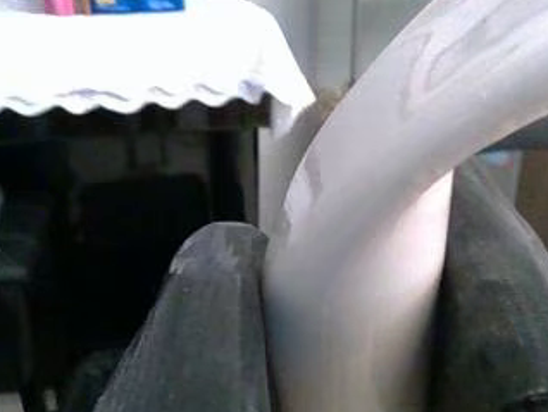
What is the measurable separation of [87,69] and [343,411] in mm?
924

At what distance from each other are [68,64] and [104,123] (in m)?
0.090

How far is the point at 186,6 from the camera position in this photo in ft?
3.551

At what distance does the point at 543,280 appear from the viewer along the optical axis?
0.224 ft

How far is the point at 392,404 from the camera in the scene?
7.6 cm

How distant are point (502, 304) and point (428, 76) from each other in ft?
0.075

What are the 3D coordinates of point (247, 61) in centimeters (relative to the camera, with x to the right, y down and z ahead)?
(-3.7, -20.3, 98.4)

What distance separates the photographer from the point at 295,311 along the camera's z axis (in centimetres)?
7.1

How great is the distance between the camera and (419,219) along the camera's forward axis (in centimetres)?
6.5

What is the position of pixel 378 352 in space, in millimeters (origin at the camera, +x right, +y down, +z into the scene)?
(11, 15, 71)

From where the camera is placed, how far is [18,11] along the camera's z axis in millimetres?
1002

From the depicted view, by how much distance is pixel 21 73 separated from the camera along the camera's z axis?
0.922 metres

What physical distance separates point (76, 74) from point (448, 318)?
93.0cm

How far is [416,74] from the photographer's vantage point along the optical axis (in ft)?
0.205

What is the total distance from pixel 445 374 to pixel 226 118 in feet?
3.102

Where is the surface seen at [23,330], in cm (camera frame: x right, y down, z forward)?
(-36.0, 17.8, 97.8)

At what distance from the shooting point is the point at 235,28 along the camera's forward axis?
976mm
